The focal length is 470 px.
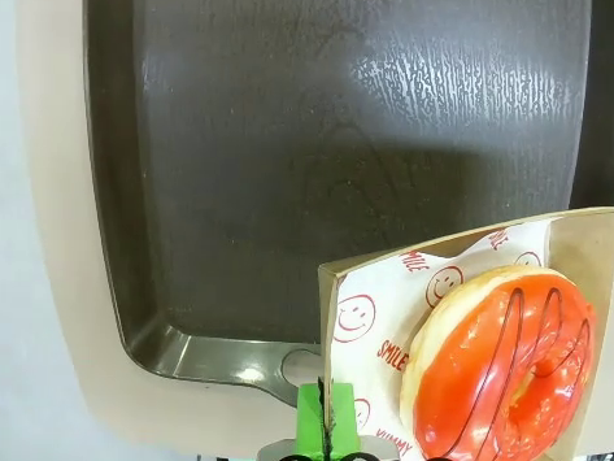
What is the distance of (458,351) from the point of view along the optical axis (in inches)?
5.68

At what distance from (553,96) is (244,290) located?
213 mm

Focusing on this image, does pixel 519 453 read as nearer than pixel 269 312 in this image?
Yes

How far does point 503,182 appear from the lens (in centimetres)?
24.7

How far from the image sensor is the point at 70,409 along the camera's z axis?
4.709ft

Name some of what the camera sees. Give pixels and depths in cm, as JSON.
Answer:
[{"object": "red donut", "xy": [505, 372], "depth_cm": 15.0}, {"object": "cardboard box", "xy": [608, 288], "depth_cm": 17.2}]

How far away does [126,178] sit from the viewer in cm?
25.7

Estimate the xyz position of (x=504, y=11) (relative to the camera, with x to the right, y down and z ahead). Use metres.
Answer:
(0.102, -0.117, 0.214)

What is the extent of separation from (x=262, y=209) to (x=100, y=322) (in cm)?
14.7

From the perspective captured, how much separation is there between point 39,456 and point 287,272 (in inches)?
75.16

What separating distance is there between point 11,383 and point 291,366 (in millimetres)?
1638

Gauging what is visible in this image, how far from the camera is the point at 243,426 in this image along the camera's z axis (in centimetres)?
32.8

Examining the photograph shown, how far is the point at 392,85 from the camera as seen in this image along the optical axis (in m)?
0.234

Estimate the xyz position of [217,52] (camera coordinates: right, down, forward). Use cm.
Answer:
(-4.8, -9.5, 23.5)

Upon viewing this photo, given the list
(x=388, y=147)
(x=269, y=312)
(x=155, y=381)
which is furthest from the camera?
(x=155, y=381)

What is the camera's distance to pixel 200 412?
327 mm

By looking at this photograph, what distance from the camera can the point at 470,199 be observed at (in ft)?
0.828

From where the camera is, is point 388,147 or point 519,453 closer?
point 519,453
